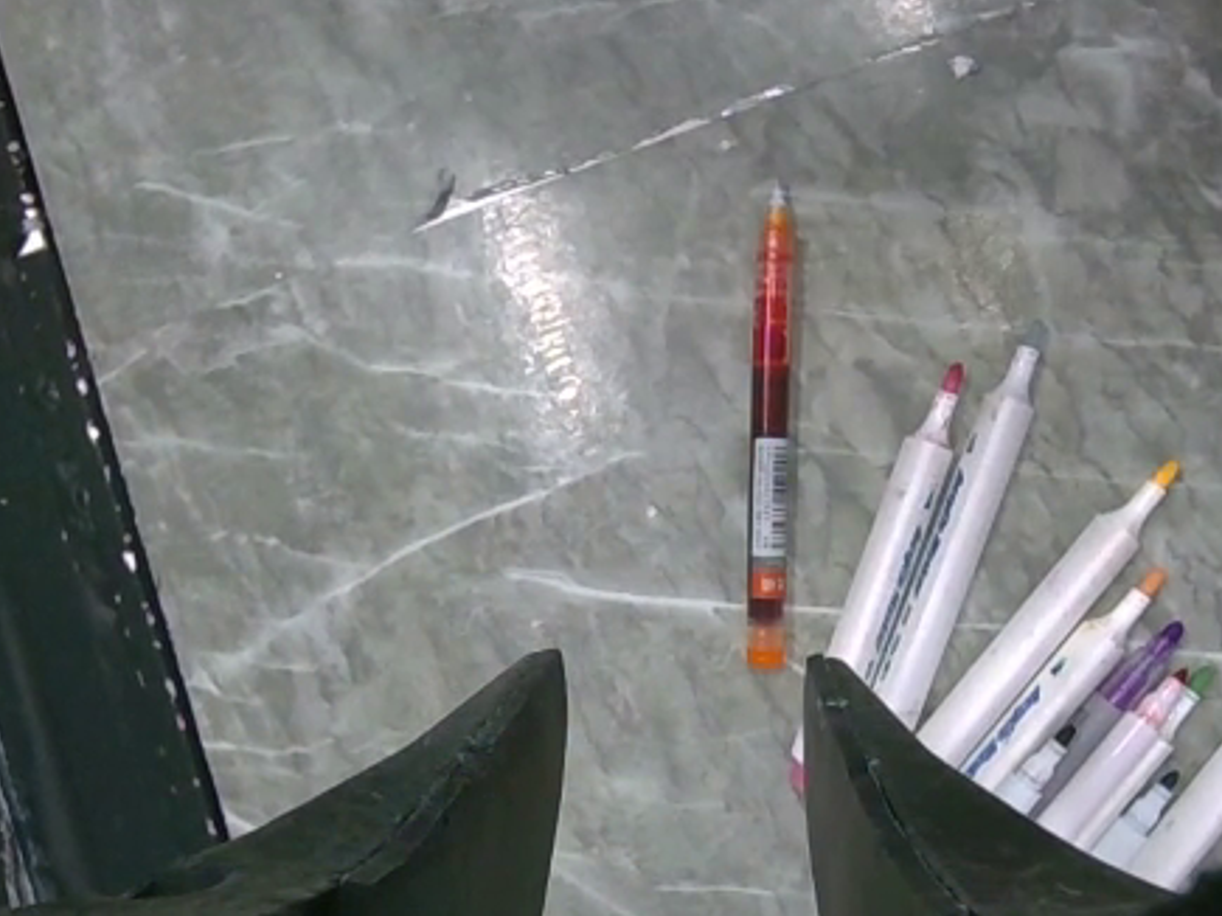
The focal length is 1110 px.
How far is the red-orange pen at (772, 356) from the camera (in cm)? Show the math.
True size ~ 12.1 cm
Edge pixels: (766, 670), (776, 187)
Size in the image = sqrt((776 - 766)**2 + (670 - 187)**2) = 483 px
Depth = focal length * true size / size in the image = 1110 * 12.1 / 483 = 27.8 cm
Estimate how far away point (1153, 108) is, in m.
0.266
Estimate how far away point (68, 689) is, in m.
0.320
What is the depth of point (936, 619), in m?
0.271
